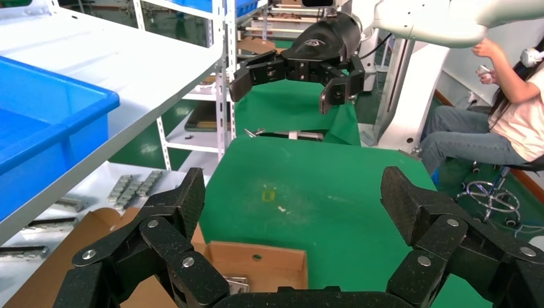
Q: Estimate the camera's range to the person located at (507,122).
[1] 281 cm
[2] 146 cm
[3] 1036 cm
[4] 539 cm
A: [2]
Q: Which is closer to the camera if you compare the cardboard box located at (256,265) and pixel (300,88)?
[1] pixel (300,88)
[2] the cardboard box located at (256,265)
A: [2]
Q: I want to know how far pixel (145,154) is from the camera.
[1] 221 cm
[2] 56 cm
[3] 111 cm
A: [1]
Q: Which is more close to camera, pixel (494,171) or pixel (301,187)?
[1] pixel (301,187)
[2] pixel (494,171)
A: [1]
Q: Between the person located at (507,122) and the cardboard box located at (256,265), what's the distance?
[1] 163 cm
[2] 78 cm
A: [1]
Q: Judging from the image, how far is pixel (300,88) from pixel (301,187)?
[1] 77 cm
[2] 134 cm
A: [1]
